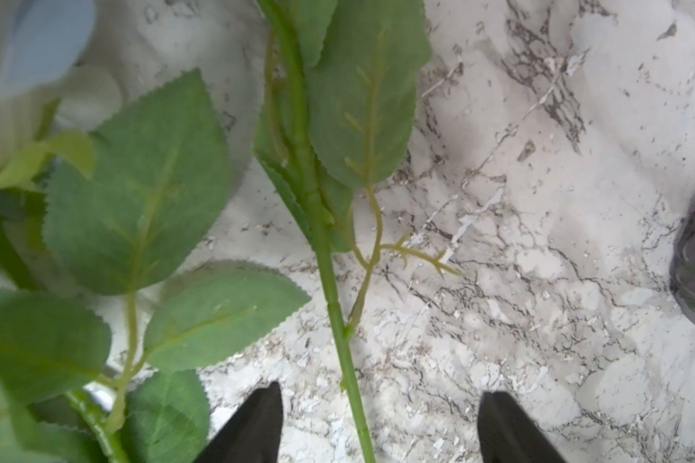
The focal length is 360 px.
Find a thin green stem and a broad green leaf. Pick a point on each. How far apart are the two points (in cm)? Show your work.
Thin green stem: at (301, 151), depth: about 10.6 cm
Broad green leaf: at (128, 219), depth: about 9.0 cm
Offset across the image: about 4.5 cm
Depth offset = 10.6 - 9.0 = 1.6 cm
Straight-line distance = sqrt(offset across the image^2 + depth offset^2) = sqrt(4.5^2 + 1.6^2) = 4.8 cm
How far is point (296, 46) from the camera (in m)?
0.095
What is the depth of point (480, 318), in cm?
17.6
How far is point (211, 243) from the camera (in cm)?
11.9
